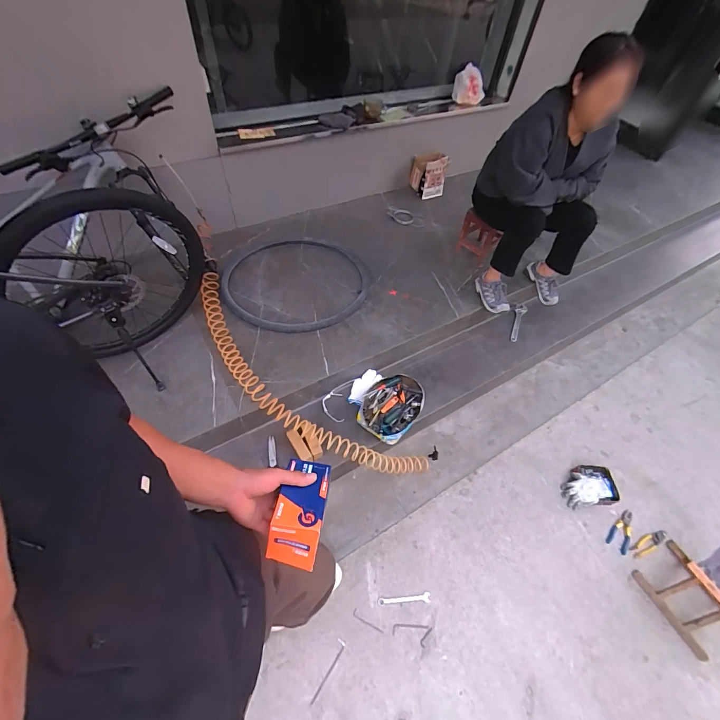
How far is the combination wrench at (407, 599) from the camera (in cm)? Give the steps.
Edges: (377, 600), (430, 597)
Real size parallel to the image plane: about 19.2 cm
Size in pixels = sqrt((430 - 377)^2 + (600 - 597)^2) = 53 px
Focal length: about 360 px
Distance = focal length * real size / size in pixels = 360 * 19.2 / 53 = 130.4 cm
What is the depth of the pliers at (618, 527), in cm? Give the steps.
Edges: (625, 509), (609, 544)
Real size parallel to the image plane: about 15.6 cm
Size in pixels = sqrt((625 - 609)^2 + (544 - 509)^2) = 38 px
Distance = focal length * real size / size in pixels = 360 * 15.6 / 38 = 147.8 cm
